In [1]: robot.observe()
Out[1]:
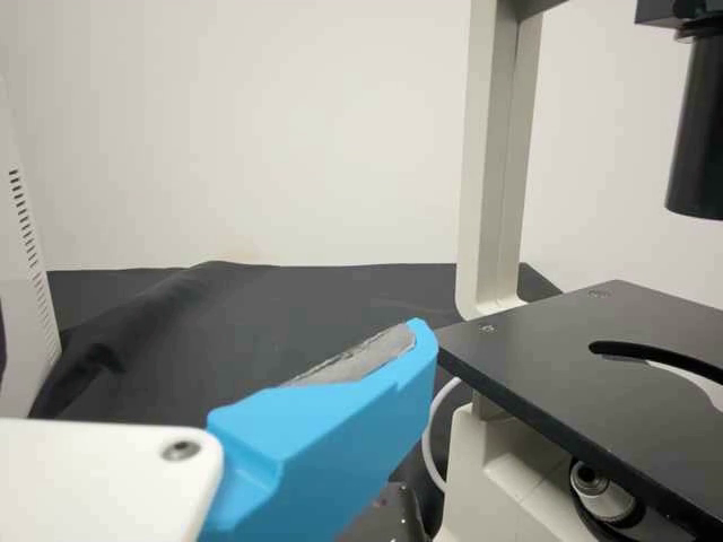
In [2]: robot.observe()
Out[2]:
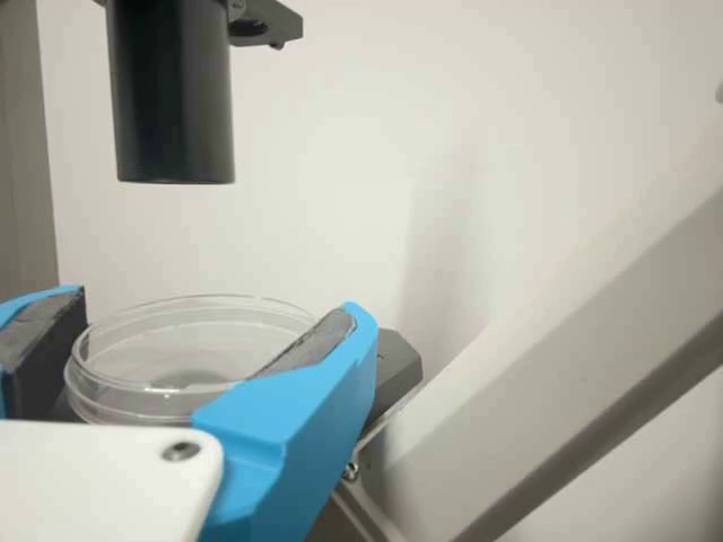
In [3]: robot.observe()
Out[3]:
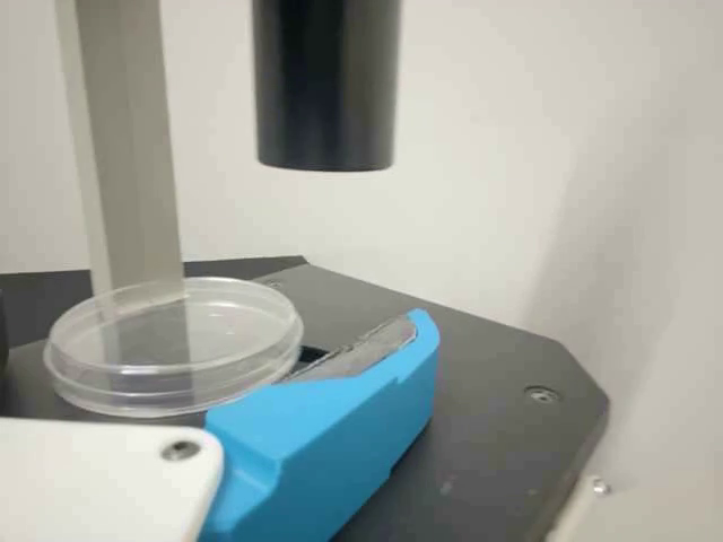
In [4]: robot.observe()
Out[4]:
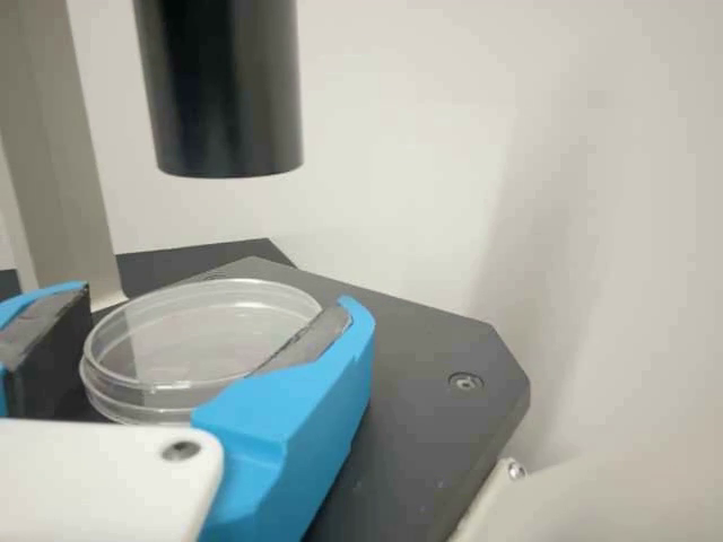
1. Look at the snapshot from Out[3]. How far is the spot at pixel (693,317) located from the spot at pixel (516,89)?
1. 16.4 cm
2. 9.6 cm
1
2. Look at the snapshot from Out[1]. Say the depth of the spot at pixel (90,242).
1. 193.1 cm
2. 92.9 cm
2
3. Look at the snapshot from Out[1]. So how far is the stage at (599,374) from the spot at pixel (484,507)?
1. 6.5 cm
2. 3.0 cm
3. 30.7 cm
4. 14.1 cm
4
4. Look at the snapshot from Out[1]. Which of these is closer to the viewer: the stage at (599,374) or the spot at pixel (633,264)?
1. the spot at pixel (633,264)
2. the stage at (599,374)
2
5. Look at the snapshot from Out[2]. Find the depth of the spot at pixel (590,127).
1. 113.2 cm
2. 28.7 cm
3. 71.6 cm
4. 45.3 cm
2
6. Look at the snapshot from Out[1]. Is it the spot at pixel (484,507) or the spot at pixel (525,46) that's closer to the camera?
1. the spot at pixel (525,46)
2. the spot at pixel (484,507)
1
